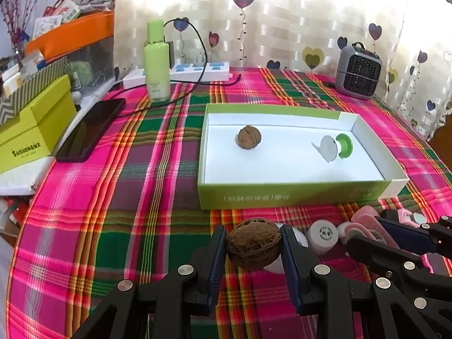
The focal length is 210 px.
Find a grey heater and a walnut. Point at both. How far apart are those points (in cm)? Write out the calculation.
Grey heater: pixel (359, 65), depth: about 38.6 cm
Walnut: pixel (253, 244), depth: about 10.2 cm
Difference across the image: about 39.5 cm
Depth difference = 38.6 - 10.2 = 28.4 cm
Total distance = sqrt(difference across the image^2 + depth difference^2) = sqrt(39.5^2 + 28.4^2) = 48.6 cm
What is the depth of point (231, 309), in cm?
12.8
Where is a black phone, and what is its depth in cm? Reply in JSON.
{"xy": [85, 136], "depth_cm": 23.3}
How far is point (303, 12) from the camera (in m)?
0.435
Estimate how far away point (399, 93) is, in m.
0.613
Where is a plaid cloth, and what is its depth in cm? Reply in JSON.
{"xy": [109, 218], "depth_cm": 16.5}
